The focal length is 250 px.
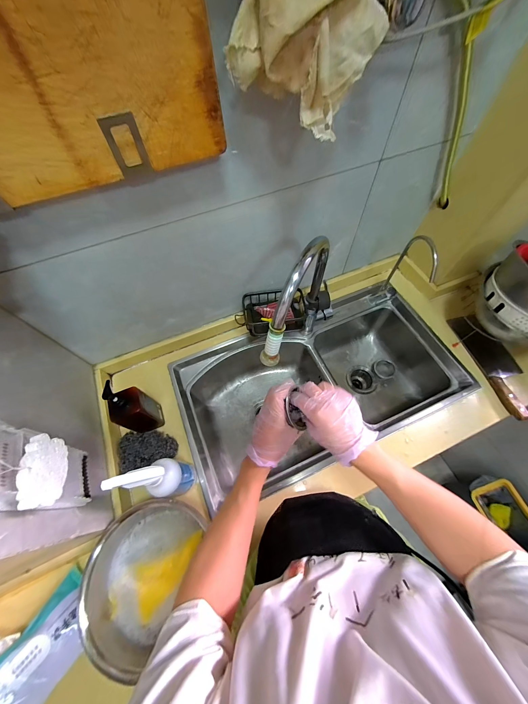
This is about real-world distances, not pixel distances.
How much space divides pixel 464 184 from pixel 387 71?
0.372 meters

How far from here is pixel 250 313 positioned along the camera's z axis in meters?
0.701

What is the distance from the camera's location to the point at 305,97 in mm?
293

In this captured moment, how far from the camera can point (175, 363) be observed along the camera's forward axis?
726mm

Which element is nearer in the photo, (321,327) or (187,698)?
(187,698)

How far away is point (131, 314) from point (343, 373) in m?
0.695

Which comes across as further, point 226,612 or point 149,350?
point 149,350

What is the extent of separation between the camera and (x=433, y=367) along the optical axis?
76.1cm

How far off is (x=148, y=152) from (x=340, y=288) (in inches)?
26.21

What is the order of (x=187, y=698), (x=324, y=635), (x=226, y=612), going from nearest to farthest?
(x=187, y=698) → (x=324, y=635) → (x=226, y=612)

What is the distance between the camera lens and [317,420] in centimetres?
36.8

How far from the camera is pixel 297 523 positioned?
1.301 feet

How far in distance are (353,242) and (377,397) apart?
1.672 ft

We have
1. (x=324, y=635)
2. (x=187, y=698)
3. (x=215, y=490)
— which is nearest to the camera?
(x=187, y=698)

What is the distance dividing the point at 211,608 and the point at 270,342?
38.1 centimetres

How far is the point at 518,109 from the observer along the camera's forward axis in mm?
522

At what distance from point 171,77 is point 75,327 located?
47.7 cm

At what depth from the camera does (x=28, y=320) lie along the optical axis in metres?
0.503

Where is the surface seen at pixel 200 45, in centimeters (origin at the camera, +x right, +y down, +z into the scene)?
(-7.0, -33.8, 27.9)

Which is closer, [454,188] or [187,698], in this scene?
[187,698]

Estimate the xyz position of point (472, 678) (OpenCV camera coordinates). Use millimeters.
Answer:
(154, 242, 188)

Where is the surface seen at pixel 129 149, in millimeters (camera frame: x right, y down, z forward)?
(-170, -255, 319)

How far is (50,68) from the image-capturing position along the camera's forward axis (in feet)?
0.825
